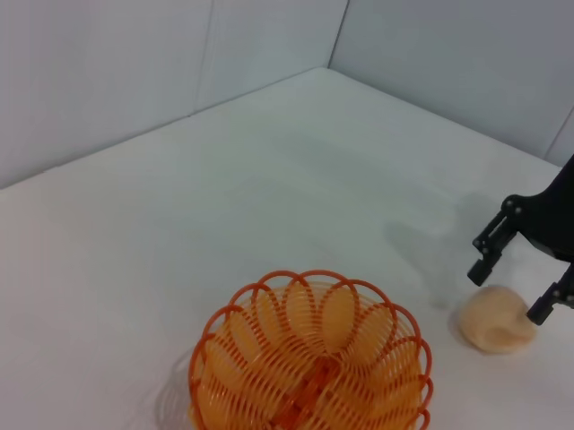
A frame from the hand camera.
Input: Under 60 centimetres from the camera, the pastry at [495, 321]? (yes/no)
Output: yes
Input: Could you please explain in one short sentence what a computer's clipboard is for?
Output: It temporarily holds copied or cut data so that you can paste it elsewhere.
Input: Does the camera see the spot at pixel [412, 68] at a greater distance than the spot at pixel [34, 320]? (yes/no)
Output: yes
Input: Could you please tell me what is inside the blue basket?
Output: The basket is actually orange, and there is something red inside it.
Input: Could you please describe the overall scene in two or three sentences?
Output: An orange woven basket with a looped rim sits on a plain white surface, with something red inside it. To its right, a dark gripper is positioned around a small, rounded, tan object. Plain pale walls or panels rise behind the surface.
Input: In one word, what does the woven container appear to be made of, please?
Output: Plastic
